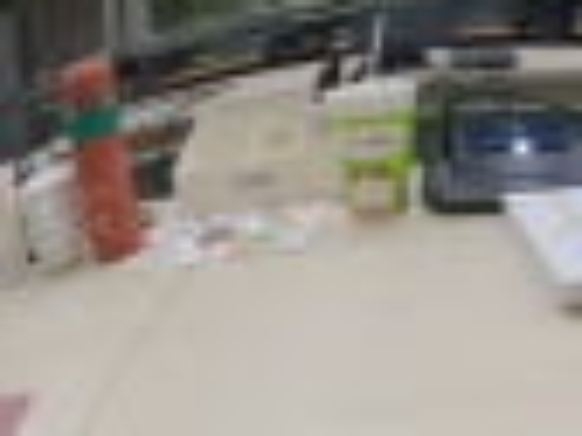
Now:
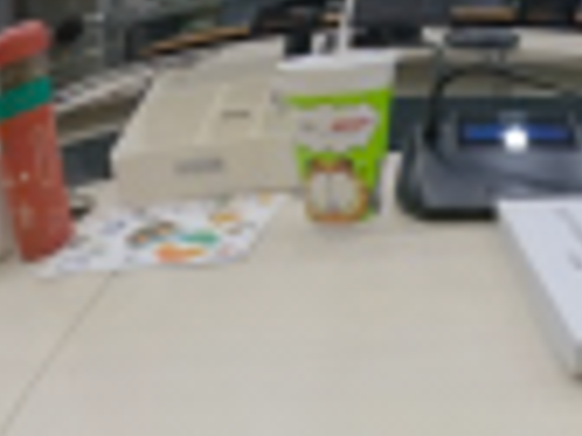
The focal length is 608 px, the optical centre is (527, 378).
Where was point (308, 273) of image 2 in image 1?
[356, 256]
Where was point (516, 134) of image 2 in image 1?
[519, 142]
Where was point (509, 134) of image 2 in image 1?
[513, 142]
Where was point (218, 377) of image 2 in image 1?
[297, 327]
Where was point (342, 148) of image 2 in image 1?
[379, 158]
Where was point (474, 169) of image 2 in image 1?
[484, 172]
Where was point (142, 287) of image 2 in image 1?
[217, 275]
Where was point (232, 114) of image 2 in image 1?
[278, 136]
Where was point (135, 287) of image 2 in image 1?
[211, 276]
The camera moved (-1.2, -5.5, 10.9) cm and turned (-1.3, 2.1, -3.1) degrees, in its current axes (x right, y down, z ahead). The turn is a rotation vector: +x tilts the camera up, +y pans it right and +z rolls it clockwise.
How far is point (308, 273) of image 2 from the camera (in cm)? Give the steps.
Same point in image 1: (356, 256)
Lens distortion: too large to triangulate
Estimated depth ≈ 39.5 cm
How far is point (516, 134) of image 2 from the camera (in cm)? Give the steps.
Same point in image 1: (519, 142)
Lens distortion: too large to triangulate
Estimated depth ≈ 51.4 cm
